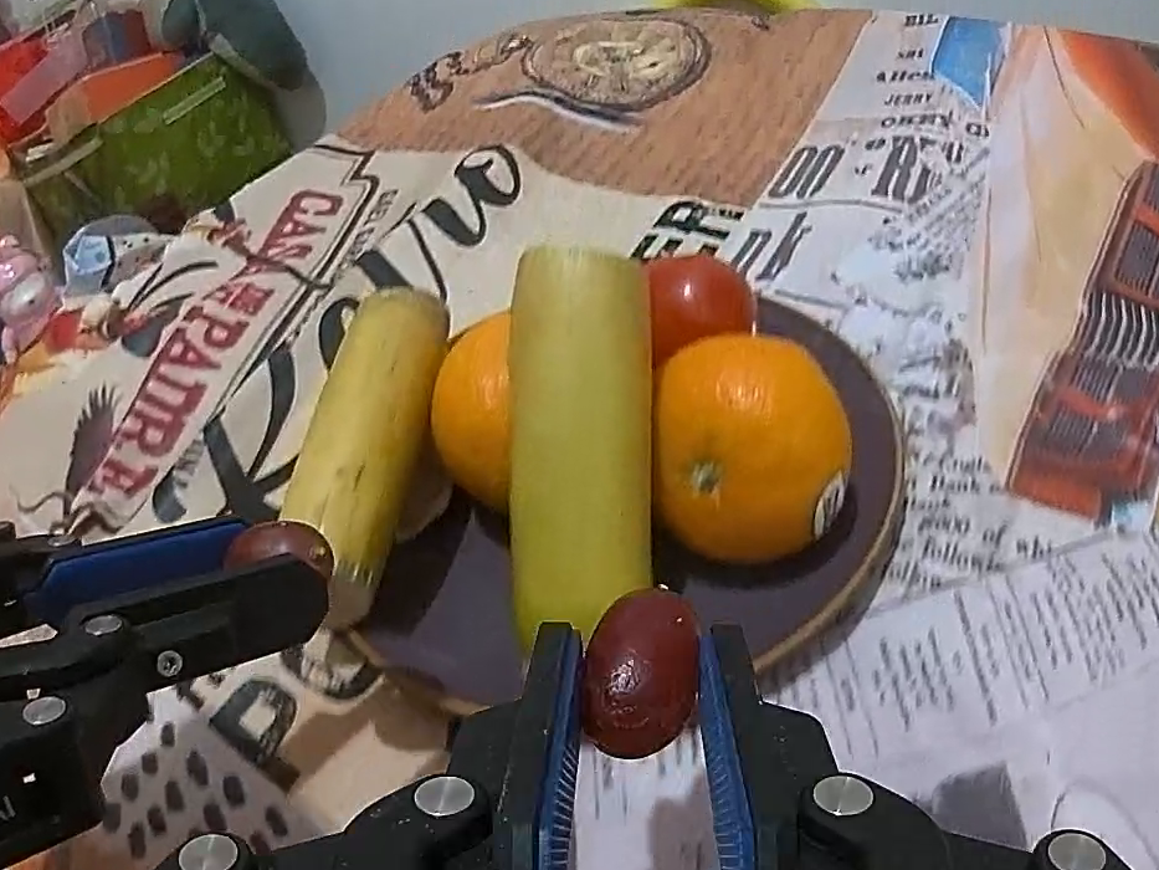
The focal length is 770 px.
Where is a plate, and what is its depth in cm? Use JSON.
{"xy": [442, 614], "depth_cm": 22.7}
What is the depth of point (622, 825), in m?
0.176
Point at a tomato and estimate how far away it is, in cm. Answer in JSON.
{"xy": [698, 300], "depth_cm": 24.9}
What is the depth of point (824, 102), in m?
0.431
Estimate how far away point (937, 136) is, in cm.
36.6
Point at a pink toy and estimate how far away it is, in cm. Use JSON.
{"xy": [21, 293], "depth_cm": 71.3}
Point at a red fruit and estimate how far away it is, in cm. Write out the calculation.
Pixel: (642, 648)
Opposite edges: (637, 757), (641, 591)
Size in pixels = sqrt((641 - 637)^2 + (757 - 591)^2) = 166 px
True size ≈ 2.7 cm
Distance from the camera = focal length * true size / size in pixels = 770 * 2.7 / 166 = 12.5 cm
